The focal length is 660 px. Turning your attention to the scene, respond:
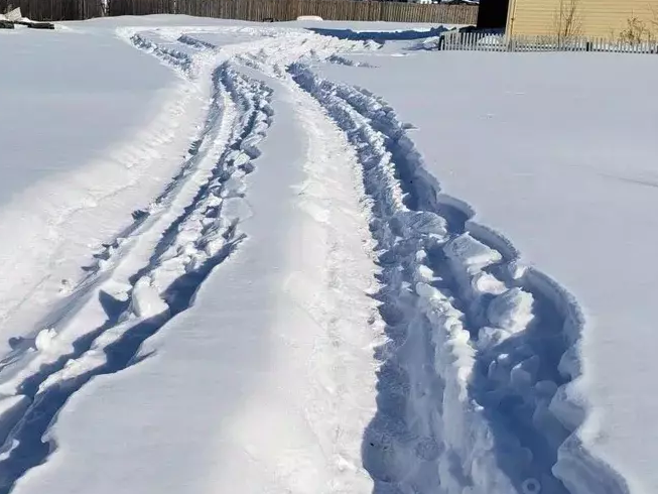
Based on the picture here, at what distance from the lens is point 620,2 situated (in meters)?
22.3

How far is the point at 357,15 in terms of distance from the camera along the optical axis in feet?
163

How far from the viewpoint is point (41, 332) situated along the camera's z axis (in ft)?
12.5

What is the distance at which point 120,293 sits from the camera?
14.7ft

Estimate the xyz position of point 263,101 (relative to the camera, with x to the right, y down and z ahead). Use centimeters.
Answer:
(-125, -275, 1239)

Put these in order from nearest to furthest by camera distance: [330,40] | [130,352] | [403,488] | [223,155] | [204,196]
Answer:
[403,488] < [130,352] < [204,196] < [223,155] < [330,40]

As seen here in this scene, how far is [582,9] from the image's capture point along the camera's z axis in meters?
22.5

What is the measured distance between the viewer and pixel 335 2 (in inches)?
1892

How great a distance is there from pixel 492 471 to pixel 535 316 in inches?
56.0

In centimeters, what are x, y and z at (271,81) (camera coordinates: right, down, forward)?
(-134, -383, 1518)

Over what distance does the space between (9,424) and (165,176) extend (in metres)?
4.73

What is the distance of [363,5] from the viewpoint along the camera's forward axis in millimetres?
49431

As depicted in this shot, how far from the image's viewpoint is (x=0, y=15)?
29817mm

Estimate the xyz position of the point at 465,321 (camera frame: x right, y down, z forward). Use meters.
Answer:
(0.83, 0.46, 4.23)

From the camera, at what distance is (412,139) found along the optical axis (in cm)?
891

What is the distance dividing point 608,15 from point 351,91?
43.6ft

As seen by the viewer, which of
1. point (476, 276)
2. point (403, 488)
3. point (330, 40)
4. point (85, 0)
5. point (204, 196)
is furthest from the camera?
point (85, 0)

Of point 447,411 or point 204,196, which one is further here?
point 204,196

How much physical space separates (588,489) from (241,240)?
334cm

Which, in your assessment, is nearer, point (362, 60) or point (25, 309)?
point (25, 309)

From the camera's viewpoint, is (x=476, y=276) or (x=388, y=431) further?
(x=476, y=276)

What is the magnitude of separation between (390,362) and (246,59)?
682 inches

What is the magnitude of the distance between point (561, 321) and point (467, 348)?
0.59 m
